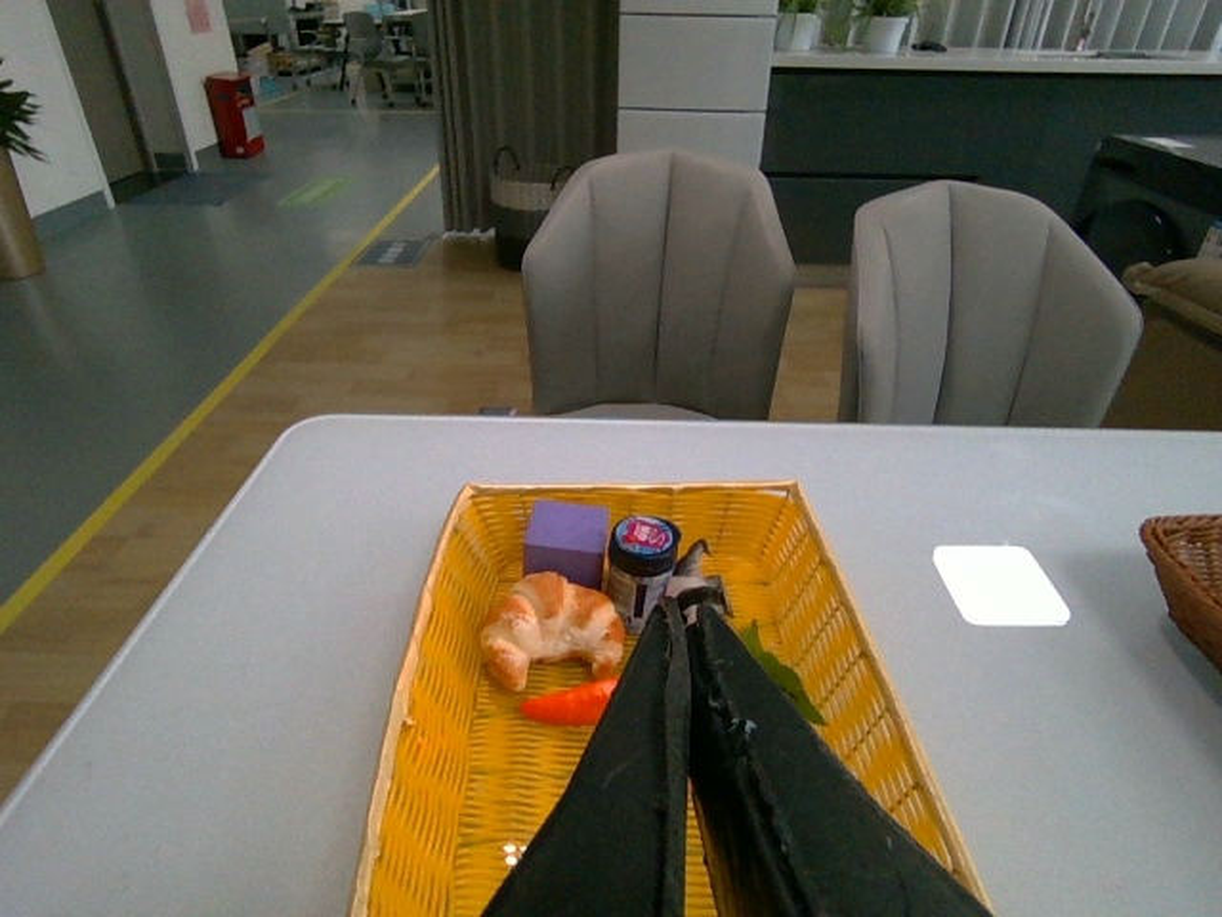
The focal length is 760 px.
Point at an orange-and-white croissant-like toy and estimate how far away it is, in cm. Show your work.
Location: (548, 619)
Edge pixels: (480, 639), (619, 617)
Size in the image = √((619 − 480)² + (639 − 617)²) = 141 px
Physical size ≈ 9.5 cm
Distance = focal length × physical size / size in the image = 760 × 9.5 / 141 = 51.2 cm
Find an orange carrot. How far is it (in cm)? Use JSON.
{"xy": [579, 705], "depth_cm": 48.0}
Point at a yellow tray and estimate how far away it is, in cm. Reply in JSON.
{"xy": [472, 774], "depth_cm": 45.4}
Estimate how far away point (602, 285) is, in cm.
126.1
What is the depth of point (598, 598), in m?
0.532
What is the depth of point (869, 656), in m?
0.468
